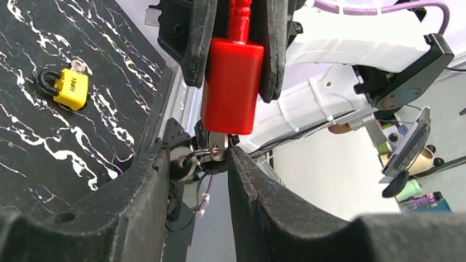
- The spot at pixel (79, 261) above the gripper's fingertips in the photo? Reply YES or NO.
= NO
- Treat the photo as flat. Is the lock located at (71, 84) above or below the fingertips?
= above
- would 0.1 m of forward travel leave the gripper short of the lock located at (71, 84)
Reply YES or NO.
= YES
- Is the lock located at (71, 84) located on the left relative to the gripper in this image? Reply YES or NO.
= YES
